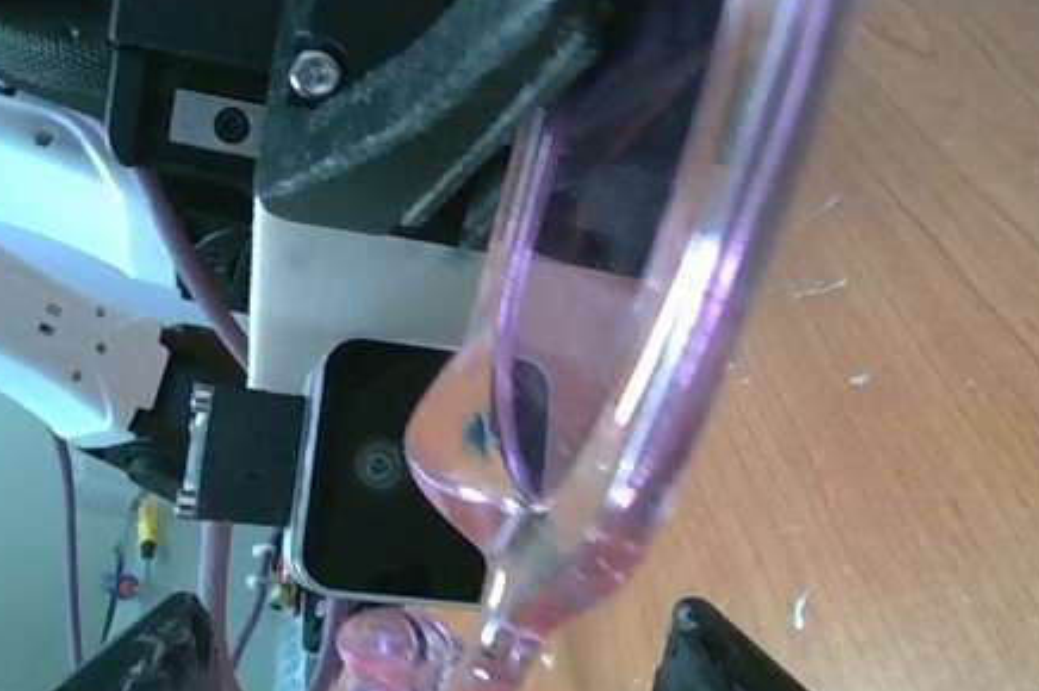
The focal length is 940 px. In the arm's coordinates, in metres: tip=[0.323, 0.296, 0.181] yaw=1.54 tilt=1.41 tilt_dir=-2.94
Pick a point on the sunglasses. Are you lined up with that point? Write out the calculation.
Sunglasses: at (687, 270)
Spot straight below the gripper: below the picture
Error right in the picture: about 0.051 m
Error up in the picture: about -0.003 m
Picture right, in the arm's axes = (cos(yaw), sin(yaw)) = (cos(1.54), sin(1.54)) = (0.031, 1.000)
Picture up, in the arm's axes = (-sin(yaw), cos(yaw)) = (-1.000, 0.031)
Move = error right * picture right + error up * picture up = 0.051 * (0.031, 1.000) + (-0.003) * (-1.000, 0.031) = (0.005, 0.051) m
Target = tip + move = (0.323, 0.296) + (0.005, 0.051) = (0.328, 0.347) m
Distance to move = sqrt(0.005^2 + 0.051^2) = 0.051 m
Lined up (within 0.02 m)? 0.051 >= 0.02, so no
